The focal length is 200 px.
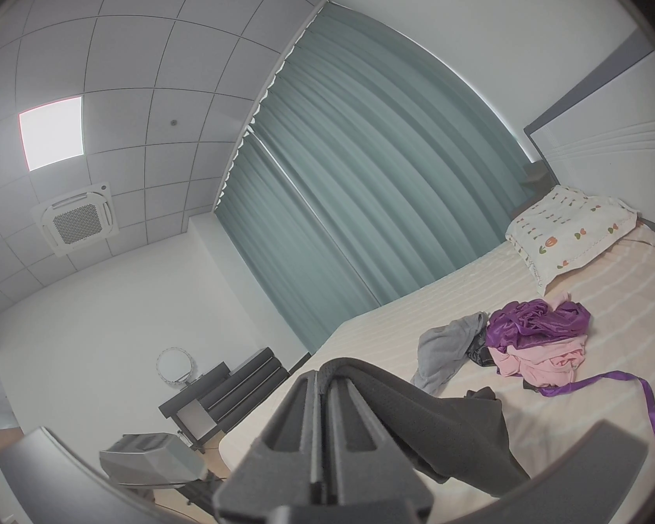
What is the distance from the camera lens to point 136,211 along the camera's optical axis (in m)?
1.895

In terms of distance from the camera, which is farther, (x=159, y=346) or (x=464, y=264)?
(x=159, y=346)

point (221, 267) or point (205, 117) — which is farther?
point (221, 267)

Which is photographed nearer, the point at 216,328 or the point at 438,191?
the point at 438,191

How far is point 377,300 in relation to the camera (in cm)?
199.9

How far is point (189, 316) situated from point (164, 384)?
100.8 centimetres

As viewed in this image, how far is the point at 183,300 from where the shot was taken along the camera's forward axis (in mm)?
2521

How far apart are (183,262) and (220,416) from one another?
7.525 feet

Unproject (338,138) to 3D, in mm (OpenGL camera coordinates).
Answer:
(105, 1085, -1631)

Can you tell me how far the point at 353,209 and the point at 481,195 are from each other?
1.055 metres

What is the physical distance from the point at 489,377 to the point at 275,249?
2.490 metres

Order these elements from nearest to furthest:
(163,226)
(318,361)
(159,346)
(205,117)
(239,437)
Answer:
(239,437) → (318,361) → (205,117) → (159,346) → (163,226)

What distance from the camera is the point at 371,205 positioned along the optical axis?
1.702 metres

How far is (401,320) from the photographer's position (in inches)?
43.40

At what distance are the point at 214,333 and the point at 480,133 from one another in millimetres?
3634

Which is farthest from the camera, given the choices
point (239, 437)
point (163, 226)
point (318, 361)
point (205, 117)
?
point (163, 226)

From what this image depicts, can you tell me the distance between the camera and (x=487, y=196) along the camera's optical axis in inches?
47.13

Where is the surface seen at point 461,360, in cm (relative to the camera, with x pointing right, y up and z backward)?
(40.8, -29.1, -50.8)

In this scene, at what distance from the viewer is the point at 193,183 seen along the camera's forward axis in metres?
2.319

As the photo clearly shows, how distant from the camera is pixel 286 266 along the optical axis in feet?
8.448

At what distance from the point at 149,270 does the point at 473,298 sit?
3.674 metres

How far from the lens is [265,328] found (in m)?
2.775

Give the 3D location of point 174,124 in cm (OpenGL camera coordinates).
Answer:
(-147.7, 137.4, -144.6)
